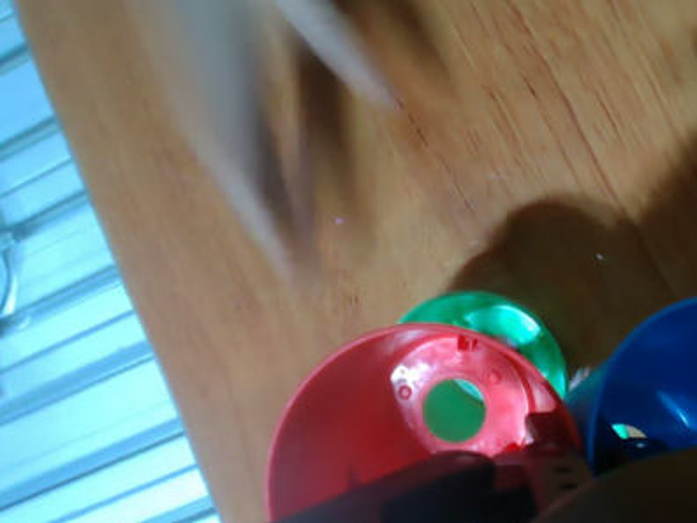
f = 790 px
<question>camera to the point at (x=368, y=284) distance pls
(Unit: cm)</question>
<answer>The point at (x=368, y=284) sits about 40.6cm away.</answer>
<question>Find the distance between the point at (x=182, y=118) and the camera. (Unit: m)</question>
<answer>Somewhere near 0.435m.</answer>
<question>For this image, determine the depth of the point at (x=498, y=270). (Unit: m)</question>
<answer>The point at (x=498, y=270) sits about 0.385m away.</answer>
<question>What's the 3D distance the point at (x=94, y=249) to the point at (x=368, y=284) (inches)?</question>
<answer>About 6.2in, straight-line.</answer>
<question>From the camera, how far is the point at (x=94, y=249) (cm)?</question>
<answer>45.6cm, roughly.</answer>
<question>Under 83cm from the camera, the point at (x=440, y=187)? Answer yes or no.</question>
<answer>yes</answer>
